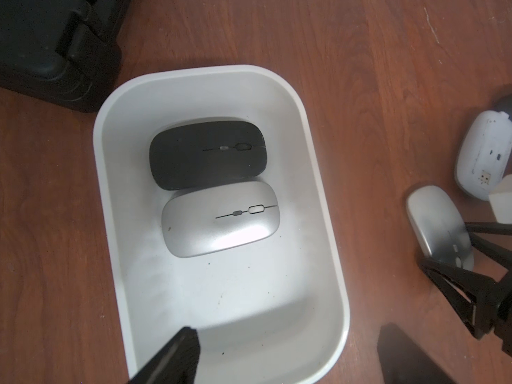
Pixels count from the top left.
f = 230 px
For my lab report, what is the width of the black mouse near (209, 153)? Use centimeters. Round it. ~6 centimeters
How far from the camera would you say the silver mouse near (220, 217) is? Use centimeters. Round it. ~21 centimeters
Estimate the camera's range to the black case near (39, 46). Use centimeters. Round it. ~17 centimeters
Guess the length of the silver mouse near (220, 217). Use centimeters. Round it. ~11 centimeters
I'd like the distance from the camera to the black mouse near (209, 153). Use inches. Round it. ~9 inches
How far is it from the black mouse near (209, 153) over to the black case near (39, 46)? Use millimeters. ~134 millimeters
